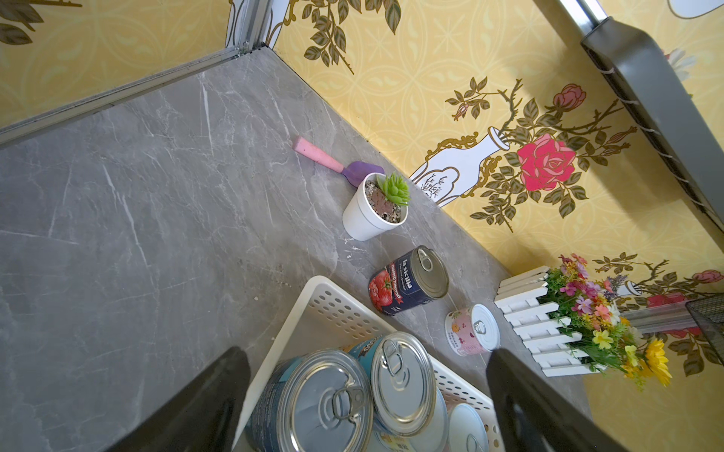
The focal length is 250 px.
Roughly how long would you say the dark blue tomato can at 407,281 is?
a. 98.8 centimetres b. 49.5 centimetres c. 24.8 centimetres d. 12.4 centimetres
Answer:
d
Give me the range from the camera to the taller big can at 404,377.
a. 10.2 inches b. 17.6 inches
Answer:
a
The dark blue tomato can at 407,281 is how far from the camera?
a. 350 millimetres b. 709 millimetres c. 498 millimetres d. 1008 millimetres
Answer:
a
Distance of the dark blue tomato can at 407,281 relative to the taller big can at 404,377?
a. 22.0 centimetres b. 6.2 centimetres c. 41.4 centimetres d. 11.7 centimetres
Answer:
d
